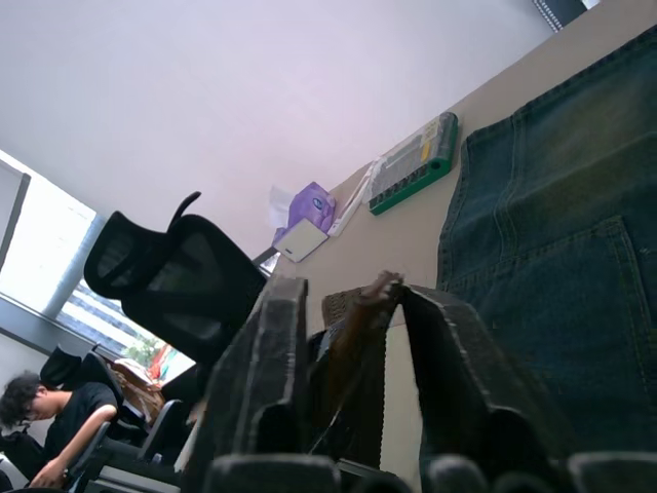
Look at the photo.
Compared with the point at [455, 154], the point at [279, 196] is farther from the lens by 10.0 inches.
From the point at [624, 249] to the point at [279, 196] it is 24.1 inches.
The distance between the lens and the point at [507, 228] is 13.7 inches.
